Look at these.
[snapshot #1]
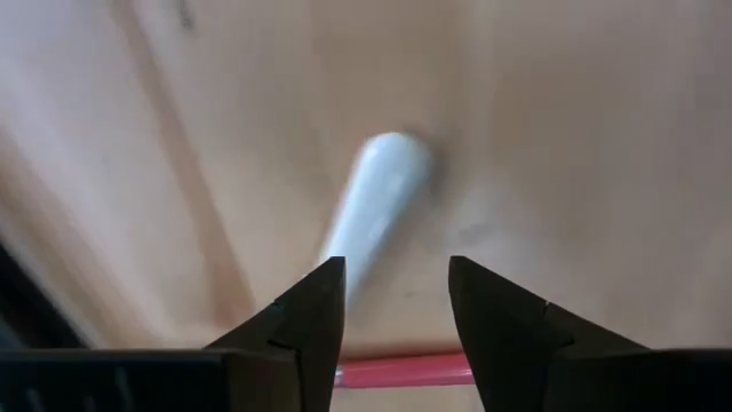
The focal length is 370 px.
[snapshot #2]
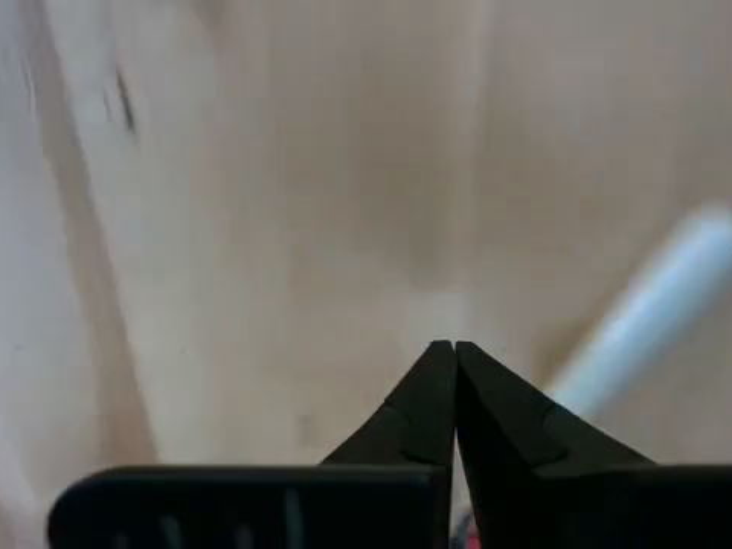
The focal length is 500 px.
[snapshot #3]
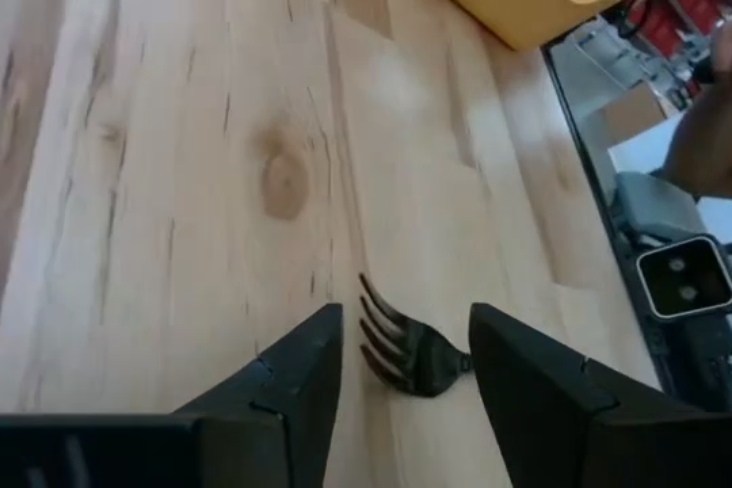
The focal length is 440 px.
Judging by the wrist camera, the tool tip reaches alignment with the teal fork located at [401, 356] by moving down.
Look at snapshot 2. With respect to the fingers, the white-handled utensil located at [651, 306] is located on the right.
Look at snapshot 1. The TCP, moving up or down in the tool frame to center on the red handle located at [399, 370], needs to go 0.063 m down.
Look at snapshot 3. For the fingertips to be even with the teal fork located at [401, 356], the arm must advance 0.027 m.
